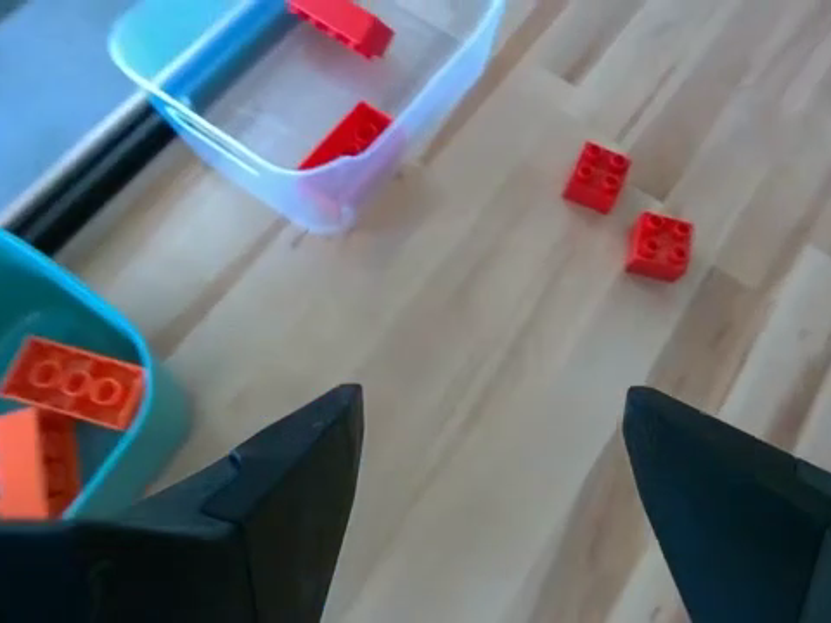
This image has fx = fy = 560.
Input: If the orange block at (x=71, y=381) were pushed directly away from the centre of the photo, which way would it move in the image, left or right?
(A) left
(B) right
Output: A
Input: If the orange brick at (x=28, y=438) were slid straight up to the top edge of the photo, would it still be in the left half?
(A) yes
(B) no
Output: A
Input: To keep a napkin apart from the orange block at (x=71, y=381), which side of the photo, right or left, should it be placed on?
(A) right
(B) left
Output: A
Input: Suppose a toy car drives from the orange brick at (x=28, y=438) straight to the photo's left side. Does it have to cross the middle of the photo?
(A) yes
(B) no
Output: B
